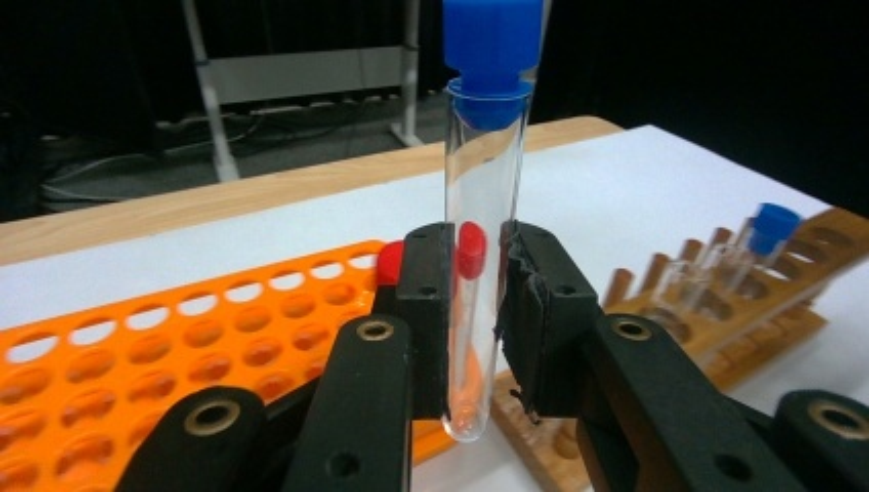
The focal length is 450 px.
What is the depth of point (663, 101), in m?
1.18
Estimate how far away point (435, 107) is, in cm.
227.0
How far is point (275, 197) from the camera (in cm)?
42.7
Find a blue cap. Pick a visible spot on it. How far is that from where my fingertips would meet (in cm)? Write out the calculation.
Where the fingertips would meet: at (475, 272), depth ≈ 11.2 cm
Blue cap: at (777, 220), depth ≈ 19.0 cm
Ahead = object depth - fingertip depth = 19.0 - 11.2 = 7.8 cm
Right of the fingertips ≈ 13.8 cm
Down from the fingertips ≈ -1.8 cm
Straight-line distance = √(ahead² + right² + down²) = √(7.8² + 13.8² + (-1.8)²) = 16.0 cm
